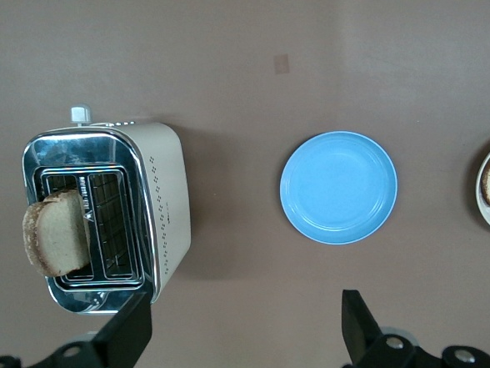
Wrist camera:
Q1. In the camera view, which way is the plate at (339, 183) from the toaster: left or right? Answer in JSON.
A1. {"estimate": "right"}

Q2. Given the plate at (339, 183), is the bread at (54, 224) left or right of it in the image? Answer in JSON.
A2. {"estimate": "left"}

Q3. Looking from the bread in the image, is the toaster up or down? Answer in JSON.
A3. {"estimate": "up"}

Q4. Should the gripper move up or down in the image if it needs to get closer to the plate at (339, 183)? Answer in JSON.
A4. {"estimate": "up"}

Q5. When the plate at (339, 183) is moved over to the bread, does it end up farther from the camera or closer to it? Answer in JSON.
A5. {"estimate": "closer"}

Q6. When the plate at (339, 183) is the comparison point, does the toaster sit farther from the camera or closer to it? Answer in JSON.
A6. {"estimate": "closer"}

